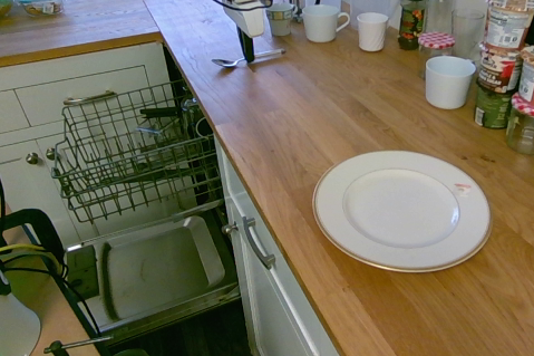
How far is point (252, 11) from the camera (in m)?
0.934
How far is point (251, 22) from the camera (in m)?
0.941
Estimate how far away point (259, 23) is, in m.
0.951
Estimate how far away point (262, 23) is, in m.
0.955
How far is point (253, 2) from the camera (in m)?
0.937
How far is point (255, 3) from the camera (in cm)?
93.7
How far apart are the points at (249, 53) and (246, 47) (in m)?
0.018
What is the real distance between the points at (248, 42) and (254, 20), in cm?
11.5
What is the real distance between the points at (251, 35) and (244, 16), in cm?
4.5
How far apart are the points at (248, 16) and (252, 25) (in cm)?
2.2
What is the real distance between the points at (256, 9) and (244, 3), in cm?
2.8
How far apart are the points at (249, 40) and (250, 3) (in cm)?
12.8
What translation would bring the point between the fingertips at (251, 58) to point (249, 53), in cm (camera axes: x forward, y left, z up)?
-2.4, 0.1, 1.0
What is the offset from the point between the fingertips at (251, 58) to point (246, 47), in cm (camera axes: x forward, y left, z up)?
-3.8, 0.4, 2.1
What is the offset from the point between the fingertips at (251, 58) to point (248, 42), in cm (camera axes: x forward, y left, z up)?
-4.5, 0.0, 3.1
